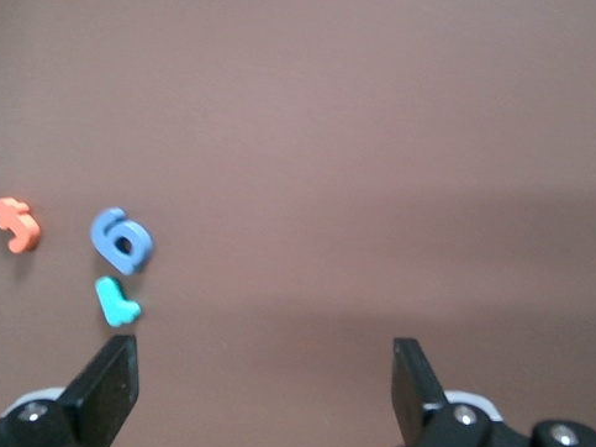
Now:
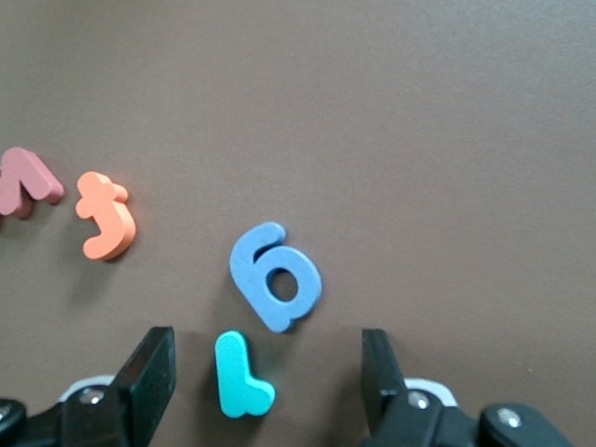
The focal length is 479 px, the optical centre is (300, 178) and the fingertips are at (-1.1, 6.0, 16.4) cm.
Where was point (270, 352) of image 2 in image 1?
[131, 284]
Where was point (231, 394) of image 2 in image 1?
[110, 313]
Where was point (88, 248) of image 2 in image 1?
[12, 247]
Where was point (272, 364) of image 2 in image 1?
[134, 291]
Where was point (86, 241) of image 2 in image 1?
[10, 242]
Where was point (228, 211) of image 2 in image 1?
[90, 204]
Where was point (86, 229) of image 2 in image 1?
[8, 235]
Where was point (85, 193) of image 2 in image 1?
[0, 213]
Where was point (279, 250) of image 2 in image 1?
[119, 226]
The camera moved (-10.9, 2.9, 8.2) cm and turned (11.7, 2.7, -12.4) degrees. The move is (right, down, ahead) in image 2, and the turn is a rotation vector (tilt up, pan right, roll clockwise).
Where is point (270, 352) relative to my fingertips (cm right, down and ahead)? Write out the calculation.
Same point in image 1: (131, 284)
Lens distortion: small
With the camera's turn undone = (131, 284) rotated by (-11.7, -2.7, 12.4) degrees = (62, 349)
Parallax in x = 62 - 270 = -208 px
Pixels from centre = 62 - 300 = -238 px
Depth = (focal length × move right - pixels from centre × move ahead) / parallax = (479 × (-10.9) - (-238) × 8.2) / (-208) = (-5221.1 - (-1951.6)) / (-208) = -3269.5 / (-208) = 15.7 cm
Right of the camera = (x - centre x) × depth / focal length = (270 - 300) × 15.7 / 479 = -1.0 cm
Down from the camera = (y - centre y) × depth / focal length = (352 - 178) × 15.7 / 479 = 5.7 cm
From the fingertips = (right, down, depth) - fingertips = (-1.0, 5.7, 15.7) - (-1.1, 6.0, 16.4) = (0.1, -0.3, -0.7) cm
If I closed now, would that point be between the fingertips? yes
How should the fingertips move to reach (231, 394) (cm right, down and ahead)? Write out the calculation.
Same point in image 1: (110, 313)
Lens distortion: small
With the camera's turn undone = (110, 313) rotated by (-11.7, -2.7, 12.4) degrees = (30, 377)
Parallax in x = 30 - 231 = -201 px
Pixels from centre = 30 - 300 = -270 px
Depth = (focal length × move right - pixels from centre × move ahead) / parallax = (479 × (-10.9) - (-270) × 8.2) / (-201) = (-5221.1 - (-2214)) / (-201) = -3007.1 / (-201) = 15.0 cm
Right of the camera = (x - centre x) × depth / focal length = (231 - 300) × 15.0 / 479 = -2.2 cm
Down from the camera = (y - centre y) × depth / focal length = (394 - 178) × 15.0 / 479 = 6.8 cm
From the fingertips = (right, down, depth) - fingertips = (-2.2, 6.8, 15.0) - (-1.1, 6.0, 16.4) = (-1.1, 0.8, -1.4) cm
If I closed now, would that point be between the fingertips? yes
